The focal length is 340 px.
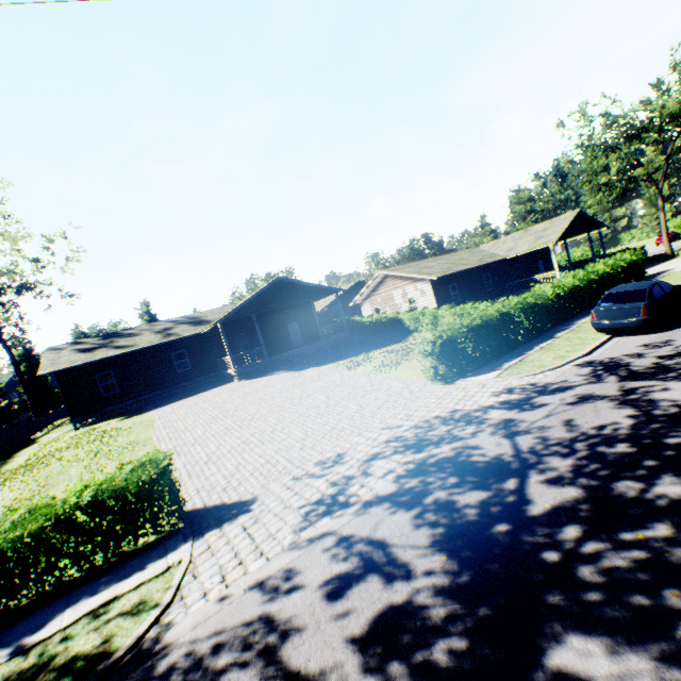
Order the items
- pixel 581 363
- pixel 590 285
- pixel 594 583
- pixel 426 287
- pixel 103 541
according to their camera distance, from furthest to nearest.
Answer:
pixel 426 287
pixel 590 285
pixel 581 363
pixel 103 541
pixel 594 583

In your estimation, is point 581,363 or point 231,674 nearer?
point 231,674

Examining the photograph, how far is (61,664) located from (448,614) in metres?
5.68

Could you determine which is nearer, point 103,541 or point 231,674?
point 231,674

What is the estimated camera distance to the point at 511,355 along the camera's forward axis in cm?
1437

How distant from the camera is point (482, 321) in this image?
48.6 ft

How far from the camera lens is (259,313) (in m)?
25.4

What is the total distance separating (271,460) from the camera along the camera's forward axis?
34.9 feet

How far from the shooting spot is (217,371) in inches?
1102

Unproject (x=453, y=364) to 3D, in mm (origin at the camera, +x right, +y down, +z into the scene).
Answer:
(4464, 943, 13414)

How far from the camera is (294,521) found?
6.99 metres

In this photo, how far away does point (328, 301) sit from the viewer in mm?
41406

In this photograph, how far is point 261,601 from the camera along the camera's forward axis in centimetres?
516

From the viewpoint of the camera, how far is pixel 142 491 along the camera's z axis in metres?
7.80

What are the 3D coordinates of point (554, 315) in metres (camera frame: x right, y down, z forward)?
(10.90, -1.27, 17.31)

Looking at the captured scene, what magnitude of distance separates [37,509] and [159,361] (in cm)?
2057

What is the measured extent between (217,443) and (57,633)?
7624 millimetres

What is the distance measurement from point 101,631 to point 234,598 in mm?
2206

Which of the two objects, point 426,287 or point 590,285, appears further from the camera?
point 426,287

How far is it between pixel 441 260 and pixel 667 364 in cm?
2638

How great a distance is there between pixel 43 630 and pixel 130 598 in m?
1.49

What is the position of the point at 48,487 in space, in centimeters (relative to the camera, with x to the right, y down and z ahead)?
(-1126, 568, 1312)

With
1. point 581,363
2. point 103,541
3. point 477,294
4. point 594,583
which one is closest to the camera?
point 594,583
